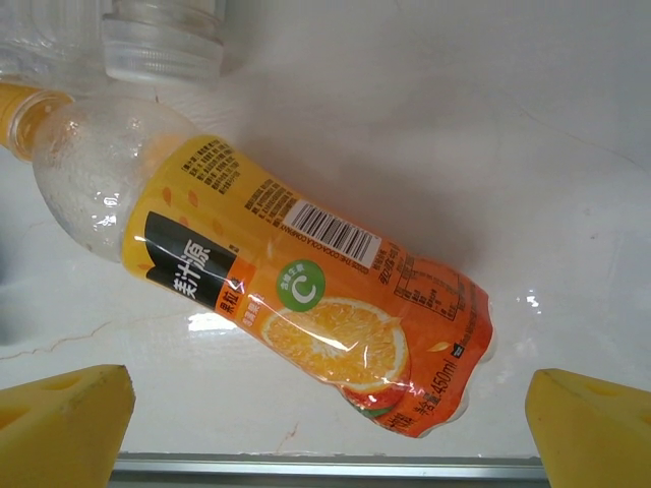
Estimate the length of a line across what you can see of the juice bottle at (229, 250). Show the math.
True size ≈ 5.3 cm
Edge pixels: (200, 302), (272, 176)
Size in the image = √((272 - 200)² + (302 - 176)²) = 145 px
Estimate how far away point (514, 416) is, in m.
0.188
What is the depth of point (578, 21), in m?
0.145
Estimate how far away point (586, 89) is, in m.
0.149
